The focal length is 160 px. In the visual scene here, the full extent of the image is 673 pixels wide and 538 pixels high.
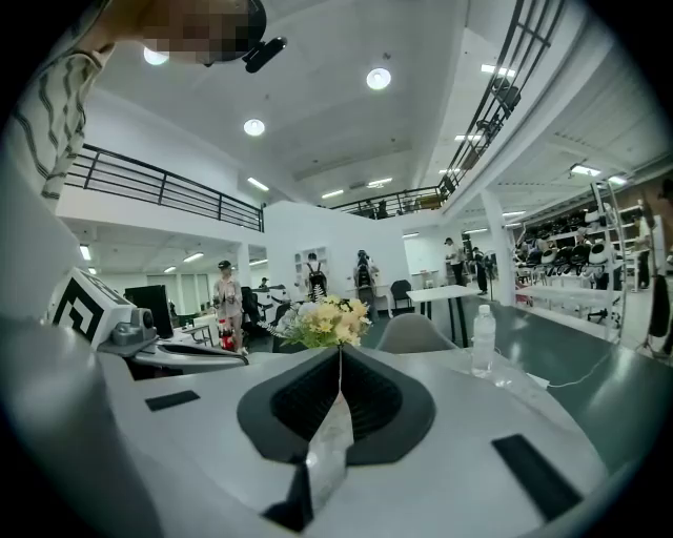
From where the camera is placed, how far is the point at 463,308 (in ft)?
4.44

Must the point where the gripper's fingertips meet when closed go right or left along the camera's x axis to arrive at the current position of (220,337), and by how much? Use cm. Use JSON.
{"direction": "left", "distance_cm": 53.4}

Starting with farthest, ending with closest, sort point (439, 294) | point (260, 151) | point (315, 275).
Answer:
1. point (260, 151)
2. point (315, 275)
3. point (439, 294)

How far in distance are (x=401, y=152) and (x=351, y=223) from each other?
3.73 meters

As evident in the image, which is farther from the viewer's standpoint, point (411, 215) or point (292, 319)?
point (411, 215)

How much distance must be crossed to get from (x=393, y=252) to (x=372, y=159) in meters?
3.89

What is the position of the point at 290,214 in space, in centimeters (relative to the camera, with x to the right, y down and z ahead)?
(-121.7, -139.2, 392.8)

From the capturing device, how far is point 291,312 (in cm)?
40.8

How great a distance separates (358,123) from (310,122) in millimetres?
1300

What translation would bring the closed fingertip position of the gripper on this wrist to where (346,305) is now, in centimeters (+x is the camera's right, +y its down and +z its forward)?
(3.1, 4.9, 32.8)

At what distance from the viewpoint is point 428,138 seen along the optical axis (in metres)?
3.38

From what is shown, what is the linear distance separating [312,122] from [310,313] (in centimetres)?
503.9

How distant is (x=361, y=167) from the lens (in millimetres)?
5328

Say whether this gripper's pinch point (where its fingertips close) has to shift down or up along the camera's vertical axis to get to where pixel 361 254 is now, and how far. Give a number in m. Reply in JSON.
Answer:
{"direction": "up", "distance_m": 0.327}

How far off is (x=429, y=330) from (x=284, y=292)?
11.301 ft

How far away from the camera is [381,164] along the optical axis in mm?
5222

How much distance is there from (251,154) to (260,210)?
178.3cm

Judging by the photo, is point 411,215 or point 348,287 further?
point 411,215

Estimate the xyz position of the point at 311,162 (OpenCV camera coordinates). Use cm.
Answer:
(-89.1, -365.9, 486.2)

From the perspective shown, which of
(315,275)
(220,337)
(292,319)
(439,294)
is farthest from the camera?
(315,275)

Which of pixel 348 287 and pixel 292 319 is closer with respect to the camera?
pixel 292 319

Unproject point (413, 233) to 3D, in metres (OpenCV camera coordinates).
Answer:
(2.431, -1.108, 4.750)

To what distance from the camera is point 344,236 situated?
3568 millimetres

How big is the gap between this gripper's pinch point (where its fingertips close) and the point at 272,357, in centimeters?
80.6

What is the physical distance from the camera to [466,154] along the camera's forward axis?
250.0 centimetres

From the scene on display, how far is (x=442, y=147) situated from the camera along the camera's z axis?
3.42 metres

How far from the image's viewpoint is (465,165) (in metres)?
2.64
